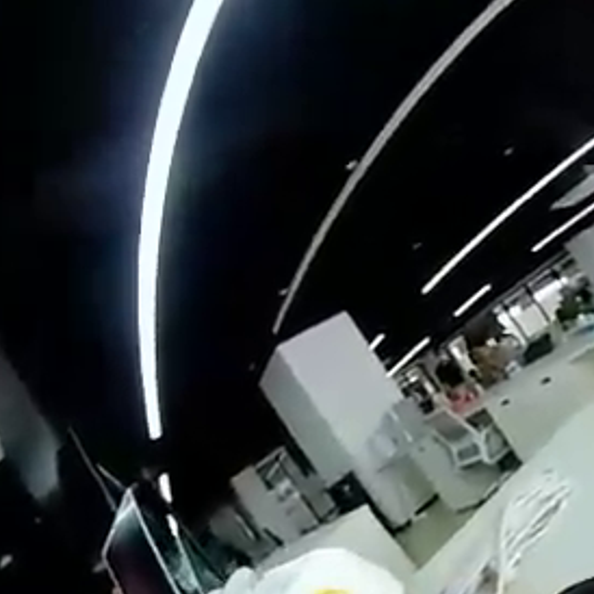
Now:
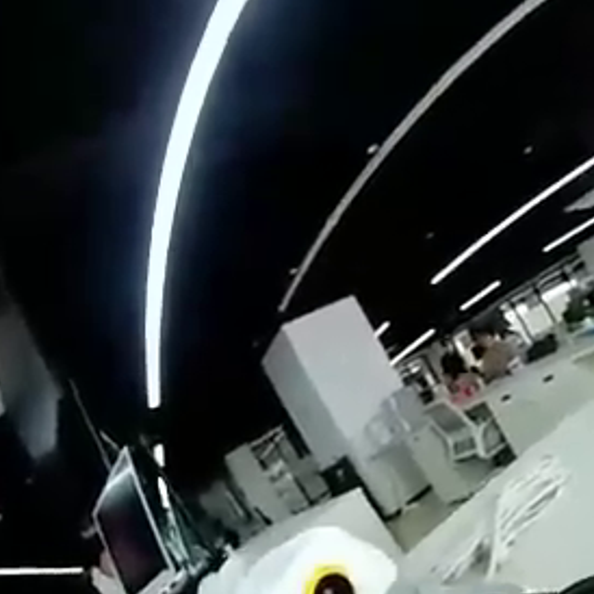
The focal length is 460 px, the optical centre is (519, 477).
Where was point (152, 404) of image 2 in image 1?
[154, 435]
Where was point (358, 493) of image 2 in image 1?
[365, 509]
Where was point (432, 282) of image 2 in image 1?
[423, 292]
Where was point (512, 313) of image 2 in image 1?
[506, 315]
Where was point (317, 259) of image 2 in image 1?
[306, 277]
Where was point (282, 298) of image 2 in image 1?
[275, 319]
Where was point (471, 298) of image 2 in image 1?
[463, 303]
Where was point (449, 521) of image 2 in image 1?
[455, 540]
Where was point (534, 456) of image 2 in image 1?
[535, 469]
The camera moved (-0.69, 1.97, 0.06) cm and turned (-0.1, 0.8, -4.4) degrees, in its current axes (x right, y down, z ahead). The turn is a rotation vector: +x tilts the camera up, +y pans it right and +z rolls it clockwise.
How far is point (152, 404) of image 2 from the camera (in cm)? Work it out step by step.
Same point in image 1: (154, 435)
Lens distortion: too large to triangulate
Estimated depth ≈ 345.8 cm
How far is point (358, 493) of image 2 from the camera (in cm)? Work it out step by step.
Same point in image 1: (365, 509)
Lens distortion: too large to triangulate
Estimated depth ≈ 210.8 cm
